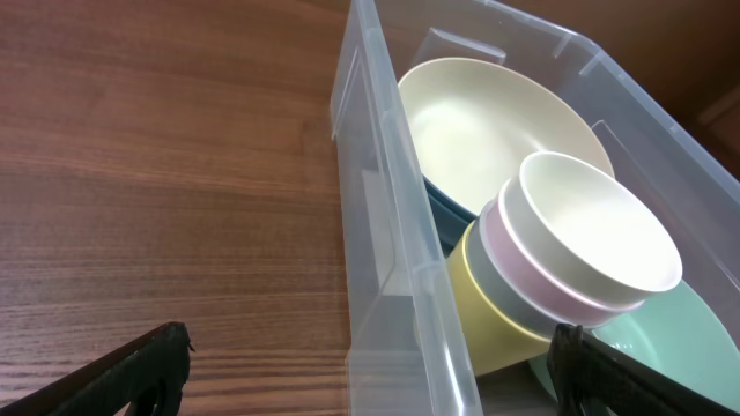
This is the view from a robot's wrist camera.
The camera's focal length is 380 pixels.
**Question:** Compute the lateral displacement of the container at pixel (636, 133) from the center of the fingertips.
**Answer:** right: 23.9 cm

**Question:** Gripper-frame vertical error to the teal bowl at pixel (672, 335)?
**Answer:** down: 12.0 cm

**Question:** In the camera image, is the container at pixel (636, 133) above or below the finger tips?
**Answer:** above

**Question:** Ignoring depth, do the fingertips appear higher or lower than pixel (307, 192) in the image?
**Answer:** lower

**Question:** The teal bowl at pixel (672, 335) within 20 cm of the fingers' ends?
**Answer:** no

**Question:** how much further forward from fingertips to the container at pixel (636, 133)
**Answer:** 26.1 cm

